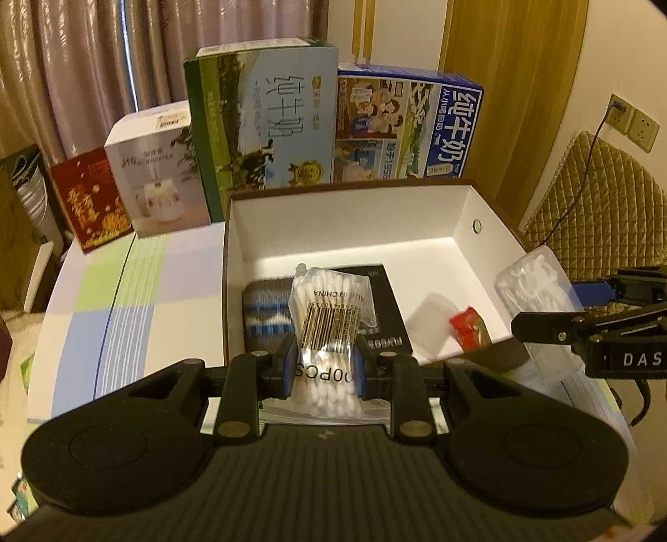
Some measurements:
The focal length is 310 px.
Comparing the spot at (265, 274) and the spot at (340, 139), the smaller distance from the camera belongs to the spot at (265, 274).
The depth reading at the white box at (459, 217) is 458 millimeters.
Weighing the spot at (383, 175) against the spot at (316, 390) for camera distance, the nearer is the spot at (316, 390).
